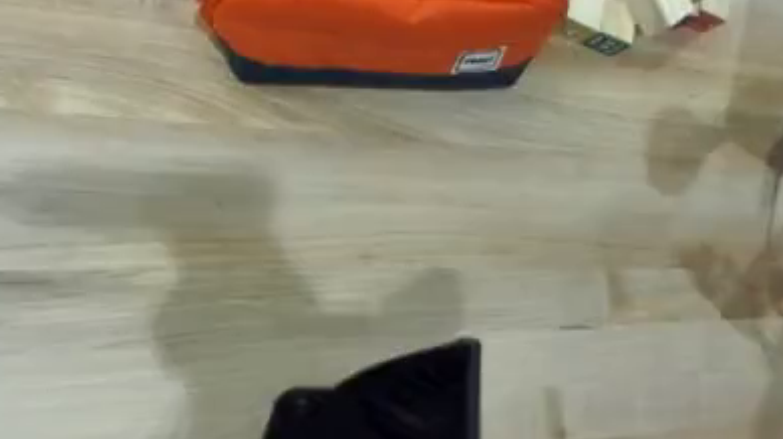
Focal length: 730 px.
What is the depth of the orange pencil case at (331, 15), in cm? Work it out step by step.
Actual size ≈ 22.7 cm
Edge pixels: (198, 11), (562, 23)
Apparent size = √((562 - 198)² + (23 - 11)²) = 364 px
Distance = focal length · actual size / apparent size = 730 · 22.7 / 364 = 45.5 cm
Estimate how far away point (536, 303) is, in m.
0.568
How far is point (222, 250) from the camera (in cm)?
47.0
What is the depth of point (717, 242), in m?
0.645
